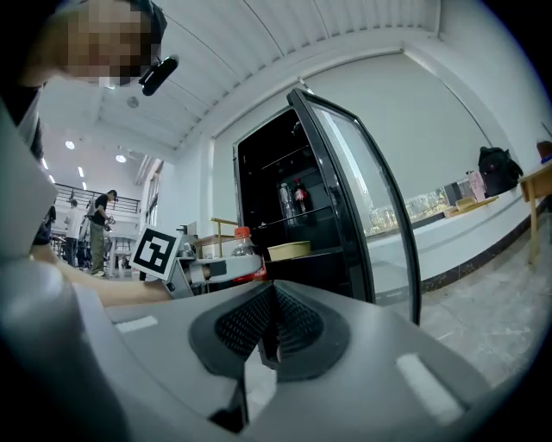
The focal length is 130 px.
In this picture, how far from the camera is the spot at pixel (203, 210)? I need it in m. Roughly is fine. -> 1.77 m
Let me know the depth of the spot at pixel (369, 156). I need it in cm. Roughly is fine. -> 50 cm
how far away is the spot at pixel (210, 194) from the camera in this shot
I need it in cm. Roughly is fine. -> 193 cm
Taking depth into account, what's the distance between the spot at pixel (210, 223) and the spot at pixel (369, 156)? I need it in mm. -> 1930 mm
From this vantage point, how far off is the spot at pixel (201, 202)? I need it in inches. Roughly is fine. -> 70 in
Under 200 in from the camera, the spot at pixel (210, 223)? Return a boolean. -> True
